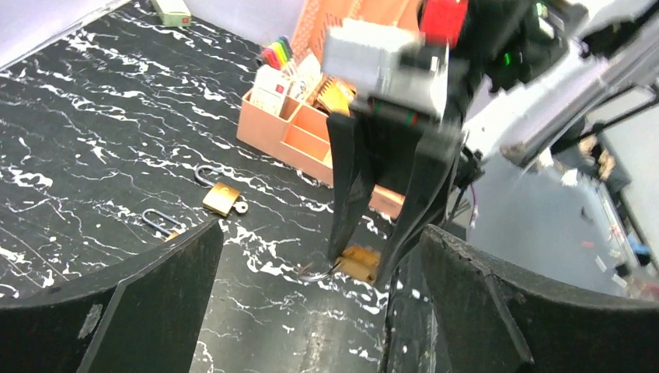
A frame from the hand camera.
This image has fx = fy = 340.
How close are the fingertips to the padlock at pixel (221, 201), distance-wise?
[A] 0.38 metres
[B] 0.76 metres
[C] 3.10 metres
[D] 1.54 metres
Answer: [A] 0.38 metres
